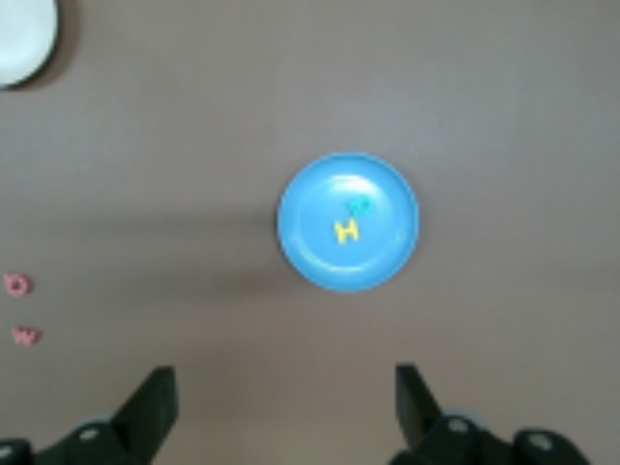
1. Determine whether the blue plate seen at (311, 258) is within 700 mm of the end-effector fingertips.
yes
